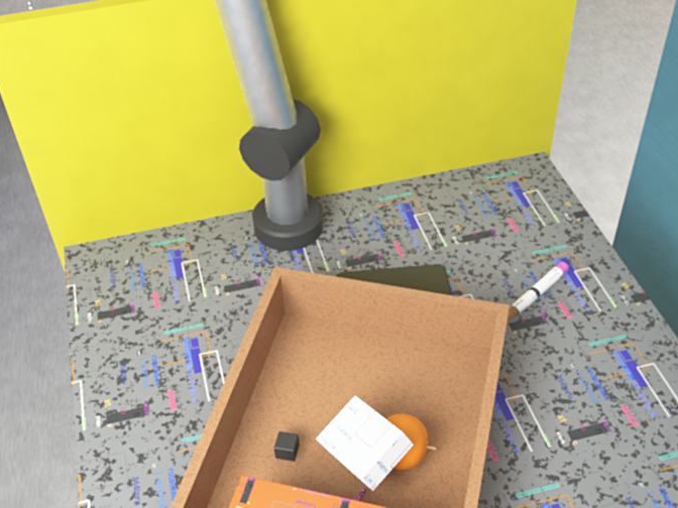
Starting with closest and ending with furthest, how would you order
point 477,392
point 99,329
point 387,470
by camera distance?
point 387,470, point 477,392, point 99,329

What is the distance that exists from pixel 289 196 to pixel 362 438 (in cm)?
39.9

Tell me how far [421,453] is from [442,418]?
8.7cm

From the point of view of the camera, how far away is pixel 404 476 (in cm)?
98.3

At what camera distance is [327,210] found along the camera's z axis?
1.314 meters

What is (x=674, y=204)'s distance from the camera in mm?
1402

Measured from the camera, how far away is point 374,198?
133.0 cm

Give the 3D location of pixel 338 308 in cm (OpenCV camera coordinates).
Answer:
(-0.1, 7.1, 113.2)

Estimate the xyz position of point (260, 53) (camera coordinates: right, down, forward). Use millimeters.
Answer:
(-95, -244, 1064)

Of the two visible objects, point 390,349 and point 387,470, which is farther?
point 390,349

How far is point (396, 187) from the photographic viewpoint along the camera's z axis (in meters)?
1.345

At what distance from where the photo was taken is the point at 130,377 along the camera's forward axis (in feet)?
3.604

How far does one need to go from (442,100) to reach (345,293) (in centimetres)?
35.1

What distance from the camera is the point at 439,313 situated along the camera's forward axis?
42.91 inches

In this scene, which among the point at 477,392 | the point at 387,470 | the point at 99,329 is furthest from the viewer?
the point at 99,329

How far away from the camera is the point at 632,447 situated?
1005mm

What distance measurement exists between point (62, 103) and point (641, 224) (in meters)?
0.974

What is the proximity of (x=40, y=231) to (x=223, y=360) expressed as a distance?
1641 millimetres

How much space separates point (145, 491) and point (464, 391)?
15.43 inches

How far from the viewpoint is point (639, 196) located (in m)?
1.504

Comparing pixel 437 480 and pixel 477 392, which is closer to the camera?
pixel 437 480

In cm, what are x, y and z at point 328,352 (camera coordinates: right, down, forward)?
(-1.4, 12.5, 111.4)
